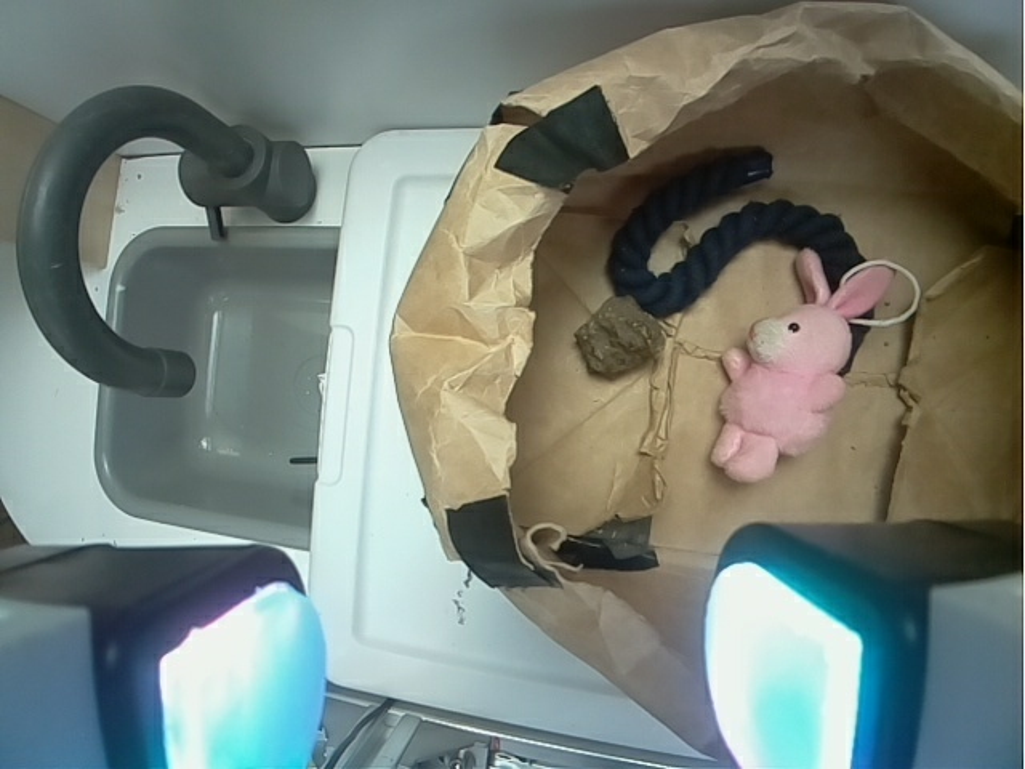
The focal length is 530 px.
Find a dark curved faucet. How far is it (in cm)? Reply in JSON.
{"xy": [71, 210], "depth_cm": 18.0}
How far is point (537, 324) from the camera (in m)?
0.256
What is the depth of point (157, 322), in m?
0.355
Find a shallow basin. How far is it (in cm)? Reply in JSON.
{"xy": [241, 385], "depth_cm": 37.2}
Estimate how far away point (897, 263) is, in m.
0.221
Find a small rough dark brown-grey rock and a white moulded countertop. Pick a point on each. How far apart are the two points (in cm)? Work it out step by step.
Small rough dark brown-grey rock: pixel (619, 337), depth ~ 22.3 cm
White moulded countertop: pixel (377, 561), depth ~ 27.0 cm
Difference across the image ~ 15.7 cm
Depth difference = 27.0 - 22.3 = 4.7 cm
Total distance = sqrt(difference across the image**2 + depth difference**2) = sqrt(15.7**2 + 4.7**2) = 16.4 cm
